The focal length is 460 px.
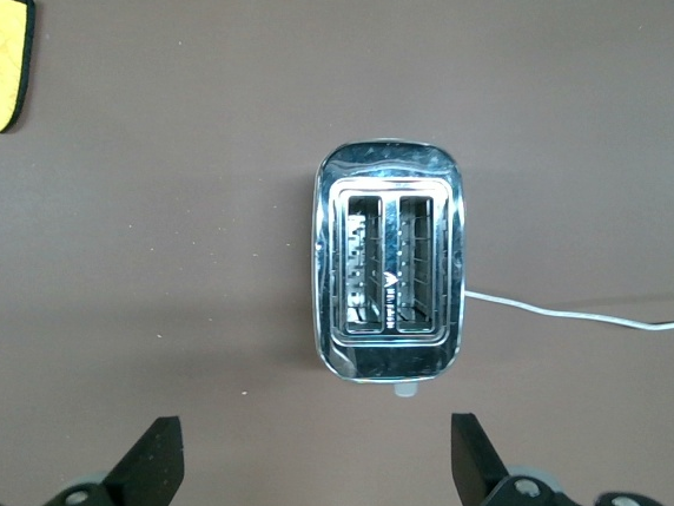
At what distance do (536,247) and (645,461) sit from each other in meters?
0.362

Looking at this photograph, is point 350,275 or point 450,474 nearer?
point 350,275

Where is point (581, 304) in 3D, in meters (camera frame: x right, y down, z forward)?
(0.354, 0.075, 0.647)

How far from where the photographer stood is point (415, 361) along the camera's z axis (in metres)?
0.461

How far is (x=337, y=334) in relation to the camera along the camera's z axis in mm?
461

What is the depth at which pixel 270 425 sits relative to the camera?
649mm

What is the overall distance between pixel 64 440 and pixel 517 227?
0.711 m

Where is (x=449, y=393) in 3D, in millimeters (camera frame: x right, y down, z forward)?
(162, 202, 650)

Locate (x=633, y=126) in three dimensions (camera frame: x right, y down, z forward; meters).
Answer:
(0.424, -0.181, 0.639)

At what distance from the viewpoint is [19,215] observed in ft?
2.080

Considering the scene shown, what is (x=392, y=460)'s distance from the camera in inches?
25.71

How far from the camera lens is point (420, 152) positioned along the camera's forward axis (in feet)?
1.492

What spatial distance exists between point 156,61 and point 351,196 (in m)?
0.376

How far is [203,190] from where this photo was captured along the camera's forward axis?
63.7cm

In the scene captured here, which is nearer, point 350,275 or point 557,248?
point 350,275

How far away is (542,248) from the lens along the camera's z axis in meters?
0.644

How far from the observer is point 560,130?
638 millimetres

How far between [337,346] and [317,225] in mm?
122

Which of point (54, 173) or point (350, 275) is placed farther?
point (54, 173)

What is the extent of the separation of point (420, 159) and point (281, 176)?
0.244 m

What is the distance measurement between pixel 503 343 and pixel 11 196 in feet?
2.361
